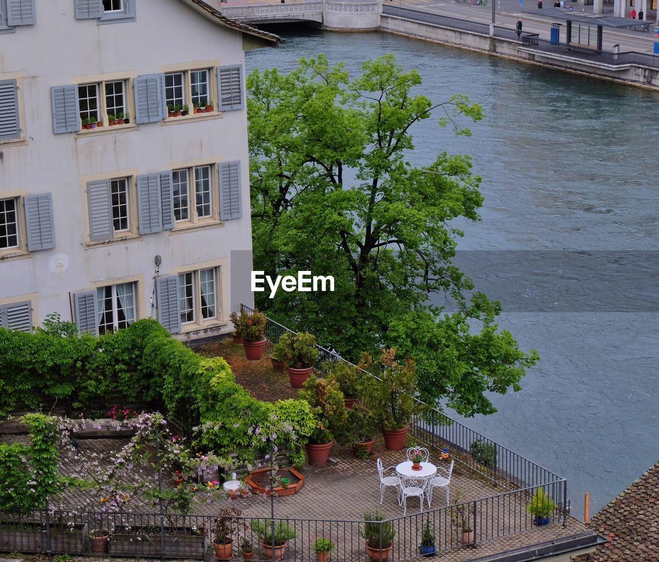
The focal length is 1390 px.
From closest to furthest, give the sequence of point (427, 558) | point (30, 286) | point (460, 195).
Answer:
point (427, 558), point (30, 286), point (460, 195)

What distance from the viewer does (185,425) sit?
98.5ft

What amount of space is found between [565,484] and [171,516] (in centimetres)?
788

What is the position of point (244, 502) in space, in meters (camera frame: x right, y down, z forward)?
(-1.74, 4.52, 28.28)

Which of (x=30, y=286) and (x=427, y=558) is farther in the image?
(x=30, y=286)

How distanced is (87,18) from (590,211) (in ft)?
123

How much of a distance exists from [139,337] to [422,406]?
6554 mm

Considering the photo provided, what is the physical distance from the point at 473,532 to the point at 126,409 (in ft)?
29.0

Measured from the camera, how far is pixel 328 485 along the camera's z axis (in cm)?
2898

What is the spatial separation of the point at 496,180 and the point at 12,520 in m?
45.9

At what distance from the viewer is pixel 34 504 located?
26.1 m

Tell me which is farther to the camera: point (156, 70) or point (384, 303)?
point (384, 303)

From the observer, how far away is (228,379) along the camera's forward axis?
1144 inches

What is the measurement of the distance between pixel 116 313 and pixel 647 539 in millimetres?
15346

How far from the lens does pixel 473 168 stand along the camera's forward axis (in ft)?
230

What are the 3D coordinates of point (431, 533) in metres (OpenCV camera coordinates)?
(1.98, 4.90, 26.89)

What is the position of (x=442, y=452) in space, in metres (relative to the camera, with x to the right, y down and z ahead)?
(2.47, 3.76, 30.36)

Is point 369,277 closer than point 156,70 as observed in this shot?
No

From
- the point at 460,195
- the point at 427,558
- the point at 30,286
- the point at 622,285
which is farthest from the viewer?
the point at 622,285

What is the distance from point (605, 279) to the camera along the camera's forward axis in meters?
56.4

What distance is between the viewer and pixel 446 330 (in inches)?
1524

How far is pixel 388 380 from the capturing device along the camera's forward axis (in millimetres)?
30016

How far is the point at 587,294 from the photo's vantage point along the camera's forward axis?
5525 centimetres
